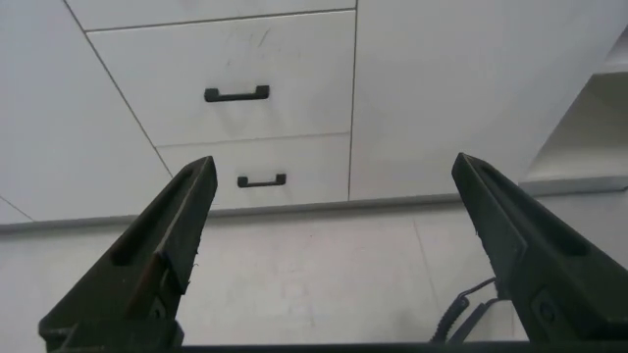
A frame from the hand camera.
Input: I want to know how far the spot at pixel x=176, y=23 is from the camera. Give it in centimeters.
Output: Approx. 42.3 cm
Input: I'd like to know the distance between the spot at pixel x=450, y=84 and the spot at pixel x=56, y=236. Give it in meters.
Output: Approx. 1.015 m
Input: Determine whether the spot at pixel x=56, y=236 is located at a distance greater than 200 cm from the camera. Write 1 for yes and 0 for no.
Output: 0
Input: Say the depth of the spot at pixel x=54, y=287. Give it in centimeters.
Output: Approx. 76.2 cm
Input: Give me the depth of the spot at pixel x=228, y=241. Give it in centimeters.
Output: Approx. 81.8 cm
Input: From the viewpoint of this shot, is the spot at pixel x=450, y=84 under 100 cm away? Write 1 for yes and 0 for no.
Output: 1
